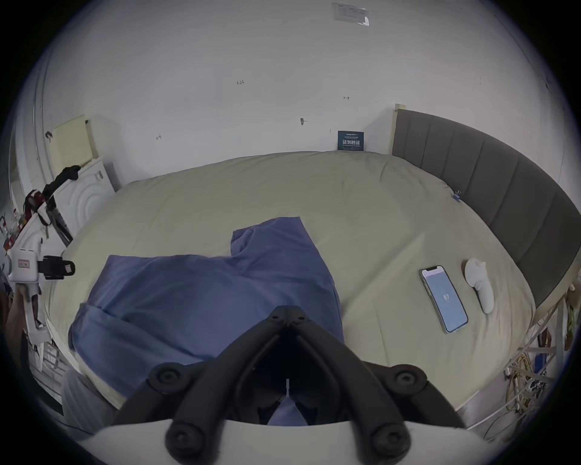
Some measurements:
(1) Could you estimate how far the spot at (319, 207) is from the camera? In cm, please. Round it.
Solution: 45 cm
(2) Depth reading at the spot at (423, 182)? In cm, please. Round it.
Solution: 53 cm
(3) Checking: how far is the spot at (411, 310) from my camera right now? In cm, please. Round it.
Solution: 23 cm
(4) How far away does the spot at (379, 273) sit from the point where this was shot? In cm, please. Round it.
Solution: 29 cm
